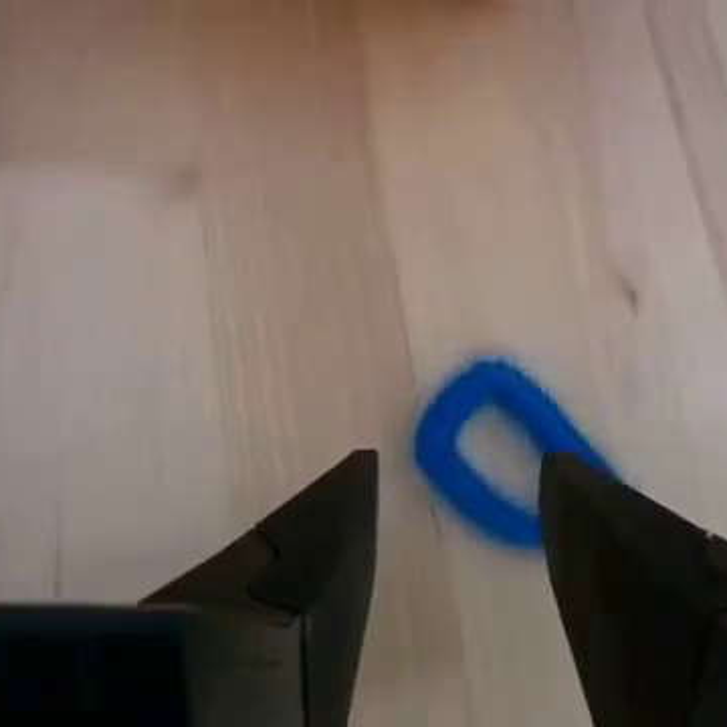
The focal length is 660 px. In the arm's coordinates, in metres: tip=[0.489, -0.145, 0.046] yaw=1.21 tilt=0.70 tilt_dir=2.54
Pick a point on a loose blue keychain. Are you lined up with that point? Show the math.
Loose blue keychain: at (501, 449)
Where the gripper would land, going straight down: (409, 514)
Offset right in the picture: about 0.023 m
Offset up in the picture: about 0.016 m
Picture right, in the arm's axes = (cos(yaw), sin(yaw)) = (cos(1.21), sin(1.21)) = (0.353, 0.936)
Picture up, in the arm's axes = (-sin(yaw), cos(yaw)) = (-0.936, 0.353)
Move = offset right * picture right + offset up * picture up = 0.023 * (0.353, 0.936) + 0.016 * (-0.936, 0.353) = (-0.007, 0.027) m
New position = tip + move = (0.489, -0.145) + (-0.007, 0.027) = (0.482, -0.118) m
Length of the move = sqrt((-0.007)^2 + 0.027^2) = 0.028 m
Lined up (within 0.02 m)? 0.028 >= 0.02, so no
